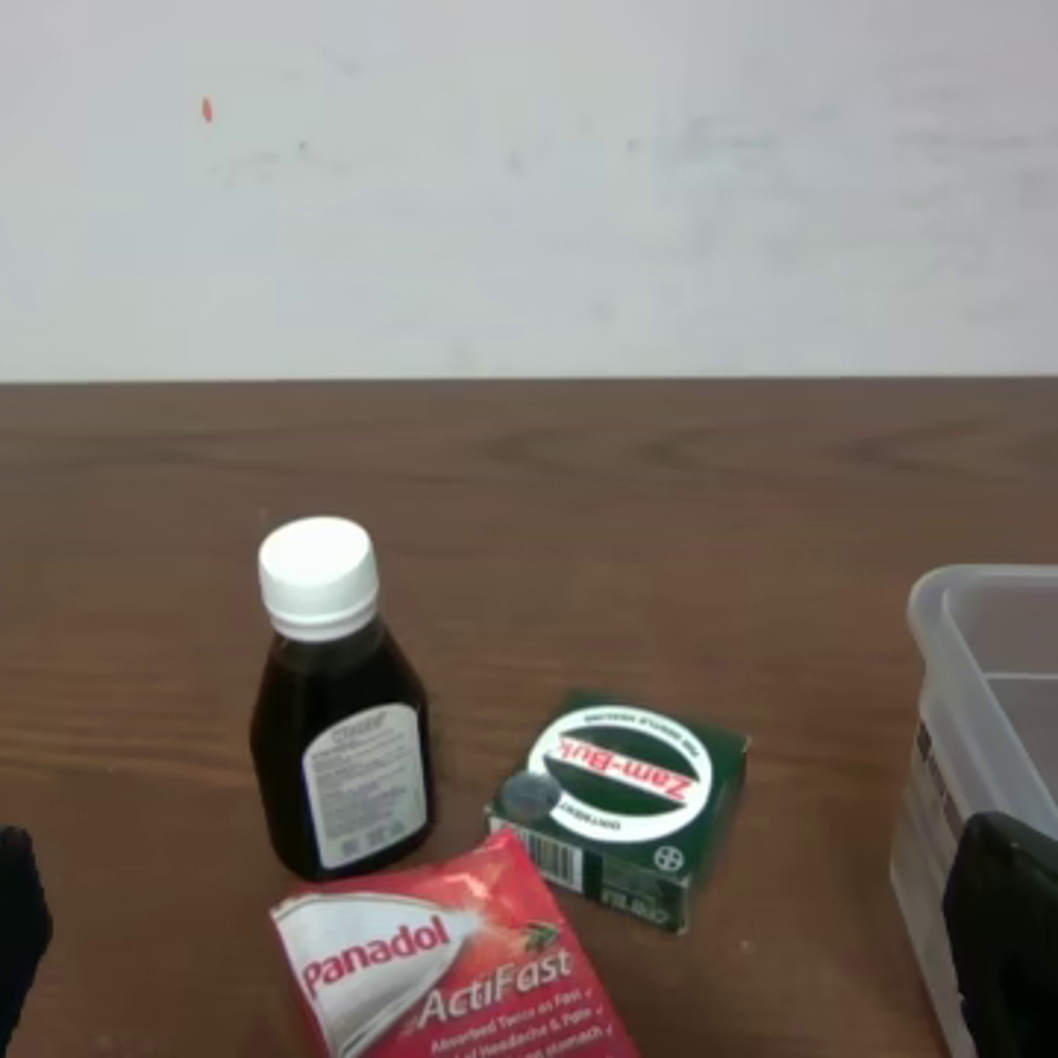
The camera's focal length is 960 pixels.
- the green Zam-Buk box seen at (618, 797) width estimate: 62 millimetres
- sensor-to-green Zam-Buk box seen at (618, 797) distance: 282 millimetres
- width of the white cap seen at (318, 553) in scene: 29 millimetres
- true distance the green Zam-Buk box seen at (618, 797) to the white cap seen at (318, 553): 115 millimetres
- the packet seen at (442, 968) distance to camera: 227 millimetres
